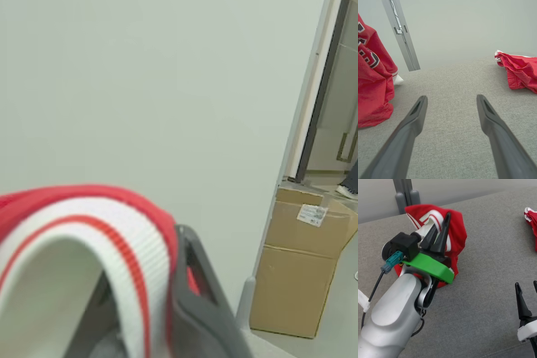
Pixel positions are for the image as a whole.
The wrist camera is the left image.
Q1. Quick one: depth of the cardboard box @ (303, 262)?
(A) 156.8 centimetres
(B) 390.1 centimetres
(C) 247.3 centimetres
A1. (A)

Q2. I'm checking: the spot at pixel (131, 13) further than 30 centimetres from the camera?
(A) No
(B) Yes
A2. (B)

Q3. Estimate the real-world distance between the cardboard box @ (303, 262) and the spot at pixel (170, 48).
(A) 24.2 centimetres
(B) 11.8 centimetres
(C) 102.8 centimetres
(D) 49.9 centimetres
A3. (C)

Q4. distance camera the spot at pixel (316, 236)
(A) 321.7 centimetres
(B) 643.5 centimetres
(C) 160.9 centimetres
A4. (C)

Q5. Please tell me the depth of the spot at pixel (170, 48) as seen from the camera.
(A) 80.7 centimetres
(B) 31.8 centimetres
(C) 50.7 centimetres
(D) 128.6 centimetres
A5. (A)

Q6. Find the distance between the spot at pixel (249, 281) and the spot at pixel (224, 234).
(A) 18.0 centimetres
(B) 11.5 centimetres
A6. (A)

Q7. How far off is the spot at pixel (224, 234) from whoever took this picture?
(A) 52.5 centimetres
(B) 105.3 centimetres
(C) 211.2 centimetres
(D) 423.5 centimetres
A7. (B)

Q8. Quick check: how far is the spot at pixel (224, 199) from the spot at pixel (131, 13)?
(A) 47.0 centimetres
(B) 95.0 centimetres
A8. (A)

